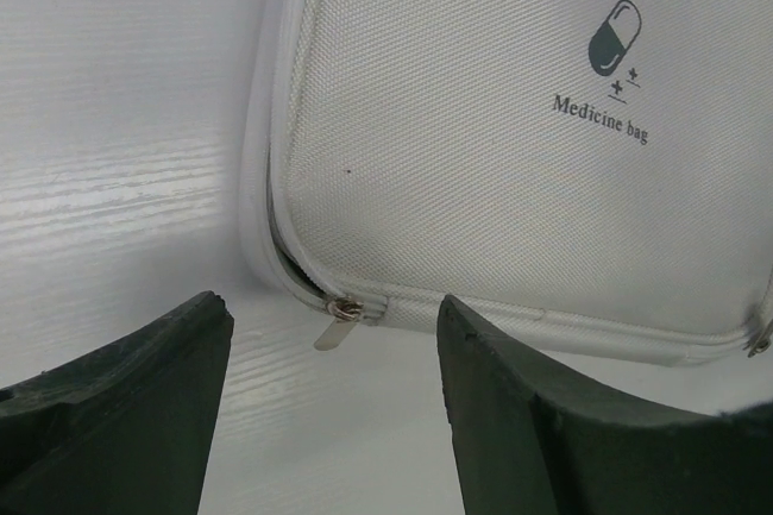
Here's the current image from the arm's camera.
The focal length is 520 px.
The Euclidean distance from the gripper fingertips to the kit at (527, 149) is 4.1 inches.
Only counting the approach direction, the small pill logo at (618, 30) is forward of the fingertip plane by 4.7 inches.
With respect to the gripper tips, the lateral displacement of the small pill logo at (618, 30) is 4.5 inches right.
